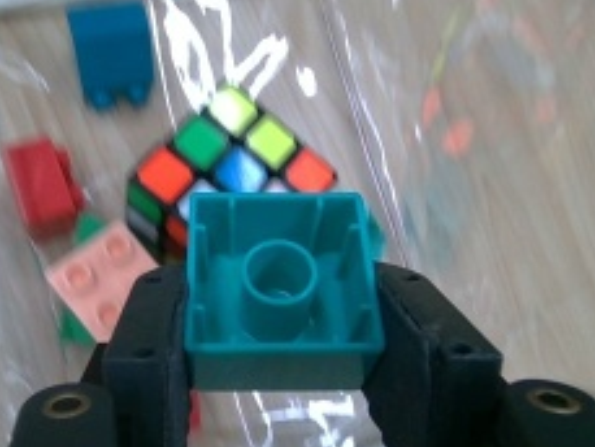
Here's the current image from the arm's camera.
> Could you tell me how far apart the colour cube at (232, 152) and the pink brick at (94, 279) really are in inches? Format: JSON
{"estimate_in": 2.6}
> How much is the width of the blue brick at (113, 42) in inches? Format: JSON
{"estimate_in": 1.3}
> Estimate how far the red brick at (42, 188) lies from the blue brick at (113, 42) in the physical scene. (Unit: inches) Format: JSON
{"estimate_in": 2.7}
